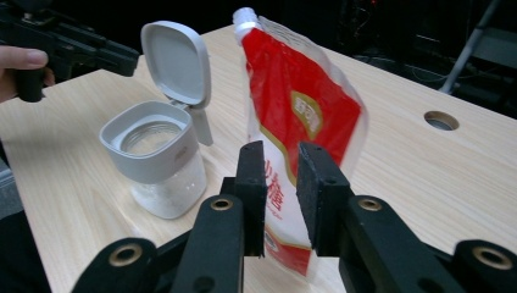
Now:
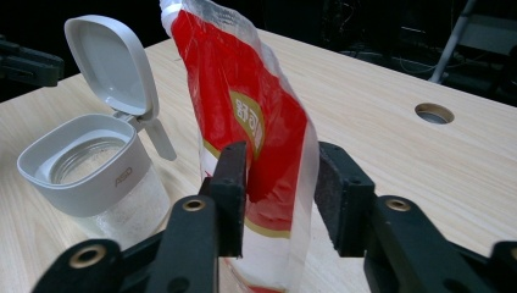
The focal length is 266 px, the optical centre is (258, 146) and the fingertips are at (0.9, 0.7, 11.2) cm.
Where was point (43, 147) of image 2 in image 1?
[116, 123]
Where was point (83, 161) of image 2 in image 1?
[141, 139]
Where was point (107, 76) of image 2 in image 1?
[169, 70]
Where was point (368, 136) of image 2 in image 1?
[380, 136]
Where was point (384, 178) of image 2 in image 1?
[392, 174]
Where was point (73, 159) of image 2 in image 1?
[136, 136]
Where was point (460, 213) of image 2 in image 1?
[456, 206]
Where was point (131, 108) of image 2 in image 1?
[184, 97]
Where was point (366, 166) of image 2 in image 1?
[377, 163]
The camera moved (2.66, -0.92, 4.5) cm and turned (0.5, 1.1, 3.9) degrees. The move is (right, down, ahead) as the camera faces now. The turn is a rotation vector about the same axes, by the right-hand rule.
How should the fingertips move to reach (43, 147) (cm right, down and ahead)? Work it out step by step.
Same point in image 1: (116, 123)
Lens distortion: small
Corrected for the turn = (116, 123) rotated by (-0.5, -1.1, -3.9) degrees = (108, 135)
Disparity in x = 108 − 43 = 65 px
Pixels from centre = 108 − 258 = -150 px
Depth = (focal length × move right − pixels from centre × move ahead) ÷ disparity = (266 × 2.66 − (-150) × 4.5) ÷ 65 = (707.56 − (-675)) ÷ 65 = 1382.56 ÷ 65 = 21.3 cm
Right of the camera ≈ -17.4 cm
Down from the camera ≈ 0.1 cm
Offset = (right, down, depth) − fingertips = (-17.4, 0.1, 21.3) − (0.9, 0.7, 11.2) = (-18.3, -0.6, 10.1) cm
Between the fingers? no
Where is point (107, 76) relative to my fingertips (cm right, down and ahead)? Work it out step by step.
Same point in image 1: (169, 70)
Lens distortion: small
Corrected for the turn = (169, 70) rotated by (-0.5, -1.1, -3.9) degrees = (159, 78)
Disparity in x = 159 − 107 = 52 px
Pixels from centre = 159 − 258 = -99 px
Depth = (focal length × move right − pixels from centre × move ahead) ÷ disparity = (266 × 2.66 − (-99) × 4.5) ÷ 52 = (707.56 − (-445.5)) ÷ 52 = 1153.06 ÷ 52 = 22.2 cm
Right of the camera = (x − centre x) × depth ÷ focal length = (107 − 258) × 22.2 ÷ 266 = -12.6 cm
Down from the camera = (y − centre y) × depth ÷ focal length = (76 − 146) × 22.2 ÷ 266 = -5.8 cm
Offset = (right, down, depth) − fingertips = (-12.6, -5.8, 22.2) − (0.9, 0.7, 11.2) = (-13.5, -6.5, 11.0) cm
Between the fingers? no
